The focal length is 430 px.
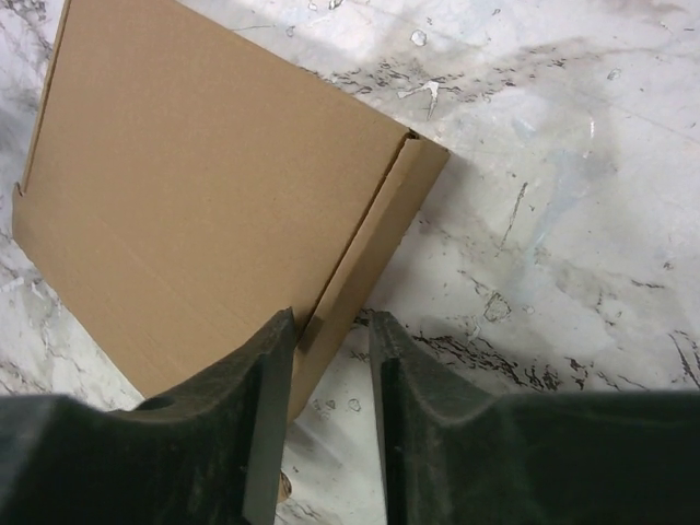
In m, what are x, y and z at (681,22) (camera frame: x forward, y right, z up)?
(0.119, 0.092, 0.068)

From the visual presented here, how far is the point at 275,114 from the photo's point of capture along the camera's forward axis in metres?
0.150

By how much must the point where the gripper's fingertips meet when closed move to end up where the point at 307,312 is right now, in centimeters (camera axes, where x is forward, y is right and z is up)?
(0.0, -0.9, 0.2)

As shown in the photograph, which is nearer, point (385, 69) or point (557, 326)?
point (557, 326)

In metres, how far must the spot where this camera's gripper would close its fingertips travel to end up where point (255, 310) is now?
0.032

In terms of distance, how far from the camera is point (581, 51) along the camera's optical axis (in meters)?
0.131

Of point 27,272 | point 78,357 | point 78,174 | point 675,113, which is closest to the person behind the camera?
point 675,113

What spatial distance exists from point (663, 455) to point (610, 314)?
116 mm

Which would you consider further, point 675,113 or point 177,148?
point 177,148

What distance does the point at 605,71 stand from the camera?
5.06 inches

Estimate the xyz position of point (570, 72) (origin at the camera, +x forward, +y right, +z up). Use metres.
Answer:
(0.133, 0.068, 0.060)

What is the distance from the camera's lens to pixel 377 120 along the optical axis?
0.132 meters

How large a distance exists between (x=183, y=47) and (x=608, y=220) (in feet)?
0.551

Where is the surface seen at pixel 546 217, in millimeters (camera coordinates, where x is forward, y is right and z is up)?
(139, 63, 15)

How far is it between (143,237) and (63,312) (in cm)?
15.0

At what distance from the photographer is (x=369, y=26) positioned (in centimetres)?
16.5

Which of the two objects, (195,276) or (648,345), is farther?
(195,276)

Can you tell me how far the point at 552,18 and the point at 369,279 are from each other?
4.11 inches

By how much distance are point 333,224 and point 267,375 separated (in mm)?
65

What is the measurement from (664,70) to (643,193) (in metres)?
0.035

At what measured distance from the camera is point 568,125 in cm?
13.4

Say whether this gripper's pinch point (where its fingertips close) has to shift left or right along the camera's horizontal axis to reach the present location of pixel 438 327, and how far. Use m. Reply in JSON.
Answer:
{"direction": "right", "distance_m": 0.039}

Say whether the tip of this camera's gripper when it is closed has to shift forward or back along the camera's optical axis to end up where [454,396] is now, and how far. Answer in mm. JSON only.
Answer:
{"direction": "back", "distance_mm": 74}

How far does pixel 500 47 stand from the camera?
143 mm

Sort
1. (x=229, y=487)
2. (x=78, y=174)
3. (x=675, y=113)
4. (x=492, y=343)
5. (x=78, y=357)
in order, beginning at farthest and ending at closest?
(x=78, y=357) > (x=78, y=174) > (x=492, y=343) > (x=675, y=113) > (x=229, y=487)

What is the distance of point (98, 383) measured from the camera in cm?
27.4

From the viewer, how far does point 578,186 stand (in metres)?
0.134
